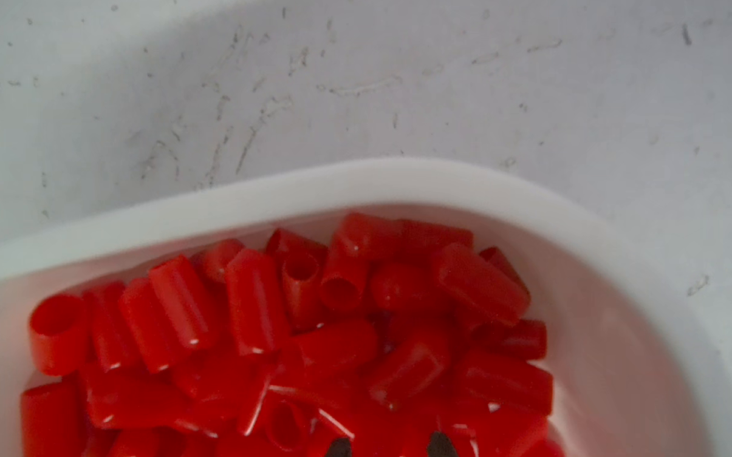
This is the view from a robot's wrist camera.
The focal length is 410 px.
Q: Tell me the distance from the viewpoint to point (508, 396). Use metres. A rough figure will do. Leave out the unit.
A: 0.11
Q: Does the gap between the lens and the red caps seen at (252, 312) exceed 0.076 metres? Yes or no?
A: yes
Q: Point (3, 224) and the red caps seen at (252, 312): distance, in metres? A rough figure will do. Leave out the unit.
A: 0.10
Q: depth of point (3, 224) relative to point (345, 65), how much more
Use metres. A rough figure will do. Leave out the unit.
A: 0.02
